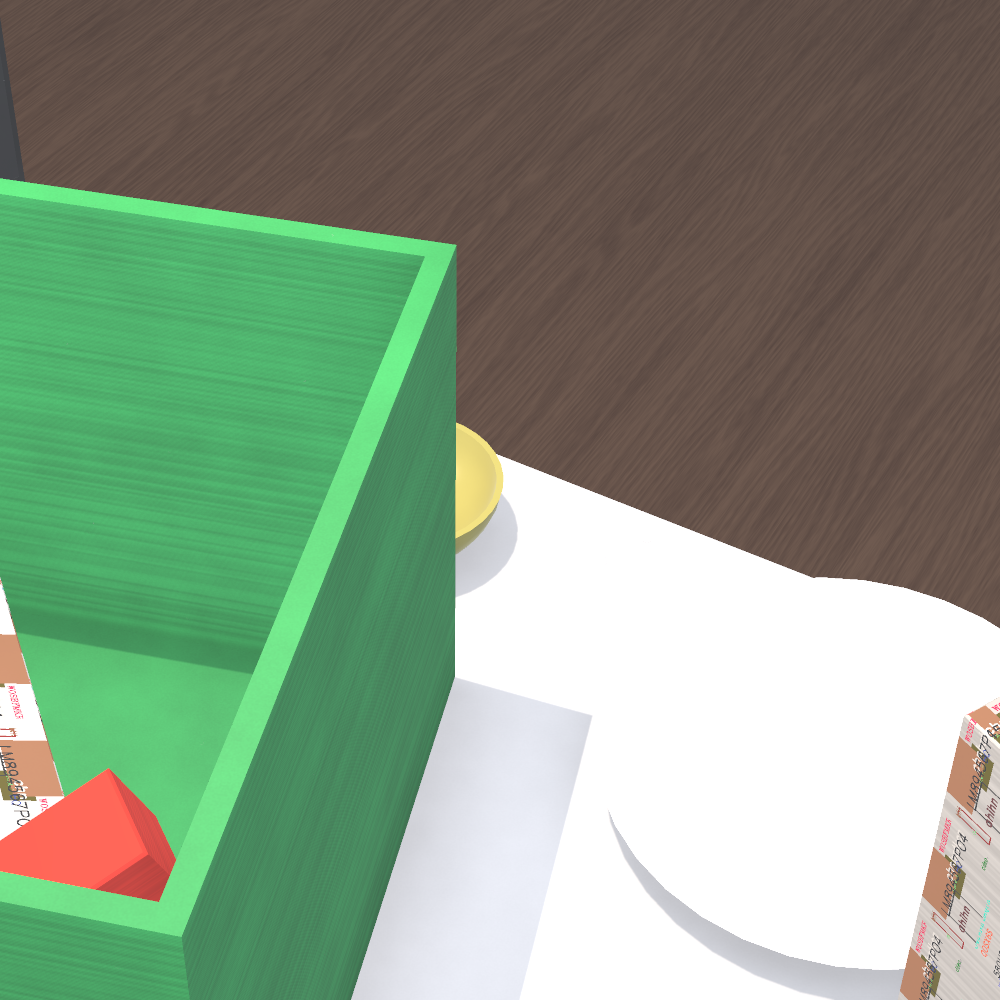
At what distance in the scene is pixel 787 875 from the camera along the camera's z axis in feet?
2.804

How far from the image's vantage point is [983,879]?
68.2 cm

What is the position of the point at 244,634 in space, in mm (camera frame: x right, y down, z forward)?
(-105, 55, 930)

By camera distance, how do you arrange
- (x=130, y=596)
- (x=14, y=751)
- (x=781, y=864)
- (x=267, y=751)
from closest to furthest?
(x=267, y=751) → (x=14, y=751) → (x=781, y=864) → (x=130, y=596)

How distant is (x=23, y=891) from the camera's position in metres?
0.577

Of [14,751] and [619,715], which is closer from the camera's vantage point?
[14,751]

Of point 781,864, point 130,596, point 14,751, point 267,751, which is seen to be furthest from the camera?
point 130,596

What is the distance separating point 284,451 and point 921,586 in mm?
1545

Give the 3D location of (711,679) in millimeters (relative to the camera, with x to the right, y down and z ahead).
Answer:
(86, 73, 921)

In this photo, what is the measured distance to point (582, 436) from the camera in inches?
97.27

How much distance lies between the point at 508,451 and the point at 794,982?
164.6cm

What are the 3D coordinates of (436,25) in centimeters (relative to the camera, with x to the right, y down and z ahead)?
(-8.7, -65.0, 309.4)

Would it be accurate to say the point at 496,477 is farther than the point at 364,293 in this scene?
Yes

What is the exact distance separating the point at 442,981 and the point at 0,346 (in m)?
0.288

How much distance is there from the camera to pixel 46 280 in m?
0.823

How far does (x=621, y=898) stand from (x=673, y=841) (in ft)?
0.096

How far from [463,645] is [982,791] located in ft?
1.060

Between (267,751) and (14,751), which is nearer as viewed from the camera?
(267,751)

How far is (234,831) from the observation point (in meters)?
0.604

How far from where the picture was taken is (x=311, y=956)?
0.732m

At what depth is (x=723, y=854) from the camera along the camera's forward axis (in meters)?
0.856

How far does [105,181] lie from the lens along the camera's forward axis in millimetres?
2810

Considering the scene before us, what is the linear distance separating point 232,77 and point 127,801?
2.388m
